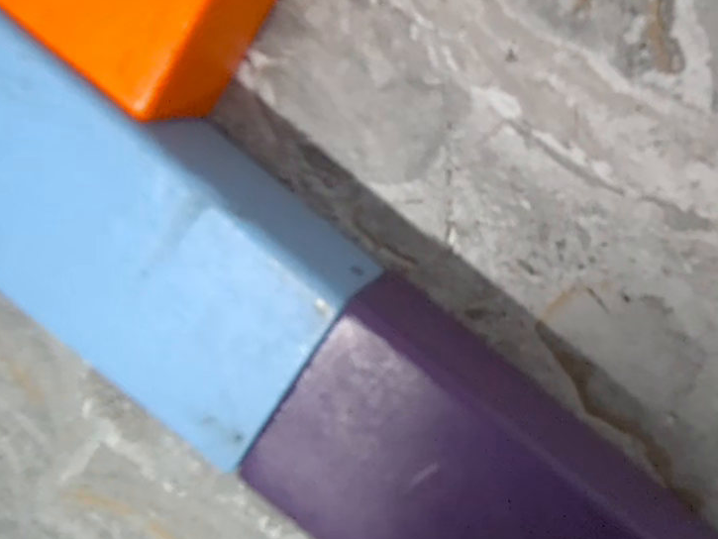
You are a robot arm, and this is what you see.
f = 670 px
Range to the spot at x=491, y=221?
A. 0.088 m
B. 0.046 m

A. 0.088 m

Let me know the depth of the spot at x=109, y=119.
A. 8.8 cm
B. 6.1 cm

A. 8.8 cm

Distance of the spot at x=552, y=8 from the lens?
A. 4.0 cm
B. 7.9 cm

B. 7.9 cm

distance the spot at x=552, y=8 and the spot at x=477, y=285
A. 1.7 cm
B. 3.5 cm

B. 3.5 cm

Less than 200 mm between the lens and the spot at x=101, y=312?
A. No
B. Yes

B. Yes

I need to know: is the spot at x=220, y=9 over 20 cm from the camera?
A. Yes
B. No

B. No

